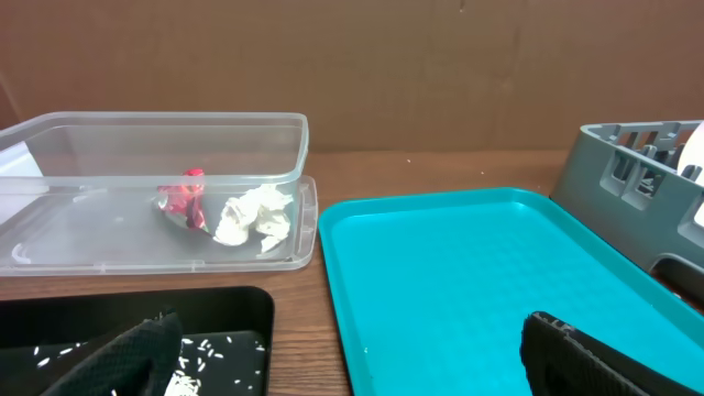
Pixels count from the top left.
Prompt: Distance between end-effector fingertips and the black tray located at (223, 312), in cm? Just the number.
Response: 21.6

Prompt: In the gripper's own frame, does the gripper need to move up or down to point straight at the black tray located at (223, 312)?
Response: down

